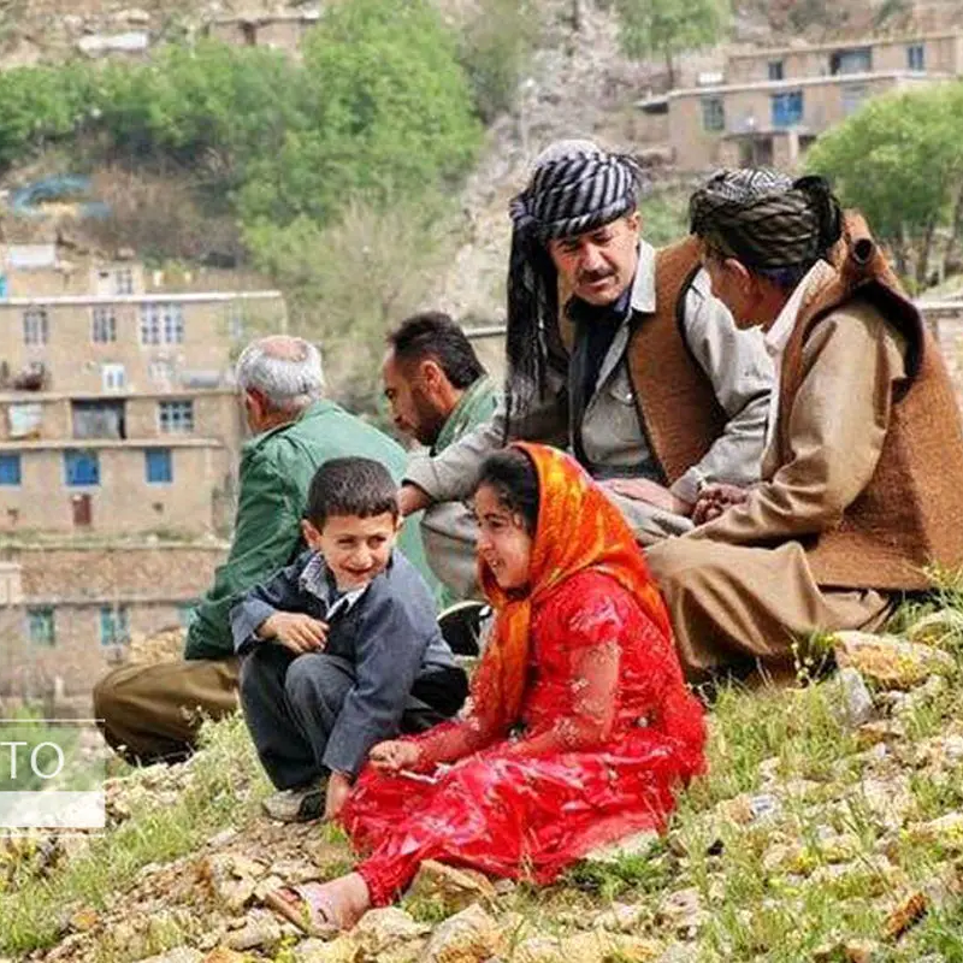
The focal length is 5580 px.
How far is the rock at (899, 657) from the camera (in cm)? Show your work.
Endpoints: (834, 635), (950, 667)
True span ≈ 20.4 cm
Span in the image = √((950 − 834)² + (667 − 635)²) = 120 px
Depth = focal length × true span / span in the image = 5580 × 20.4 / 120 = 948.6 cm
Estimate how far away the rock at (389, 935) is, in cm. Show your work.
Endpoints: (348, 935), (427, 935)
True span ≈ 12.3 cm
Span in the image = 427 − 348 = 79 px
Depth = focal length × true span / span in the image = 5580 × 12.3 / 79 = 868.8 cm
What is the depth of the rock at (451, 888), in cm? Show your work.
Endpoints: (412, 880), (496, 895)
True span ≈ 13.5 cm
Span in the image = √((496 − 412)² + (895 − 880)²) = 85 px
Depth = focal length × true span / span in the image = 5580 × 13.5 / 85 = 886.2 cm
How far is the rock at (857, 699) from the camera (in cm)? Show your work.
Endpoints: (848, 667), (863, 724)
True span ≈ 9.9 cm
Span in the image = √((863 − 848)² + (724 − 667)²) = 59 px
Depth = focal length × true span / span in the image = 5580 × 9.9 / 59 = 936.3 cm
